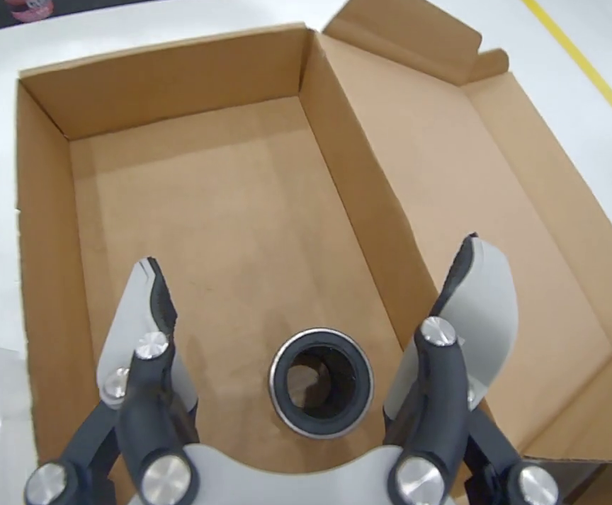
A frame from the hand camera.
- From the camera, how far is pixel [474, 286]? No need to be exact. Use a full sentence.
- Pixel [474, 286] sits 9 cm from the camera.
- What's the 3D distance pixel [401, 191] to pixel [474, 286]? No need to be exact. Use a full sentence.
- The vector from pixel [401, 191] to pixel [474, 286] has a length of 13 cm.
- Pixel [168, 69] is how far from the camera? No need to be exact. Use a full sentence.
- Seen from the camera, pixel [168, 69] lies at a depth of 25 cm.
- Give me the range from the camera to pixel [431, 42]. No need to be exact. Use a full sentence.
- The image puts pixel [431, 42] at a depth of 30 cm.
